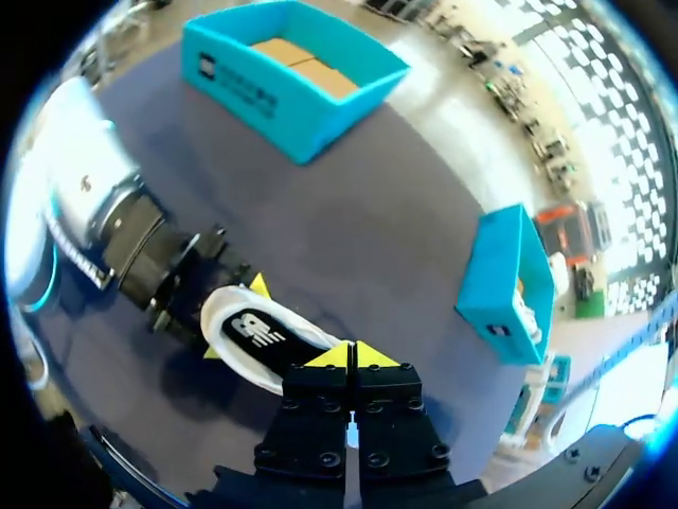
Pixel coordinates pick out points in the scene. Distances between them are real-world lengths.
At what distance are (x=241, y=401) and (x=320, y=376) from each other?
252 mm

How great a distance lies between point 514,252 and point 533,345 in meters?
0.235

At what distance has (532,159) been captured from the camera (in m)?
4.429

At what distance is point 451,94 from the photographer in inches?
99.50

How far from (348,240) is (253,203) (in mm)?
154

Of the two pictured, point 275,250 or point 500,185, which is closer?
point 275,250

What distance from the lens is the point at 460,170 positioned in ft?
6.613

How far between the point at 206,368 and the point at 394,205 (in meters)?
0.410

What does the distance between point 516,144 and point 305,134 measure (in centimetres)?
590.8

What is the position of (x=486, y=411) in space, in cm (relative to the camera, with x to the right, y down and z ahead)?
(40.9, 46.6, 47.9)

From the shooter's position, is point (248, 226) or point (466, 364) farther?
point (466, 364)

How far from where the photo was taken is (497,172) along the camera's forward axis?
2594mm

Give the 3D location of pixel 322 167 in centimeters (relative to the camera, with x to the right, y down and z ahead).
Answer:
(-5.3, -15.7, 34.8)

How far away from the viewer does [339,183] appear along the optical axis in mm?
358

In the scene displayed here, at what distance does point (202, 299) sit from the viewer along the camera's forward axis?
0.235m

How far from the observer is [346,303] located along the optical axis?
330 mm

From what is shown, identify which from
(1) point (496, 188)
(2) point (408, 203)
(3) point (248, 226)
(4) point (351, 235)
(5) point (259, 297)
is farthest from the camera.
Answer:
(1) point (496, 188)

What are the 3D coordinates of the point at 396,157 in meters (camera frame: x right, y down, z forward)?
(0.091, -0.221, 0.436)

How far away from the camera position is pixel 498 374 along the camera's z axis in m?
0.519

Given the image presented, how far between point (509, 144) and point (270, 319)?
17.156 ft

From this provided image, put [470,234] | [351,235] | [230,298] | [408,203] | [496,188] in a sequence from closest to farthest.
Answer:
[230,298]
[351,235]
[408,203]
[470,234]
[496,188]

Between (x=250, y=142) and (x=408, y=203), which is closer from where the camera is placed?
(x=250, y=142)

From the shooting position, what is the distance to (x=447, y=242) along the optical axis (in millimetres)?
463
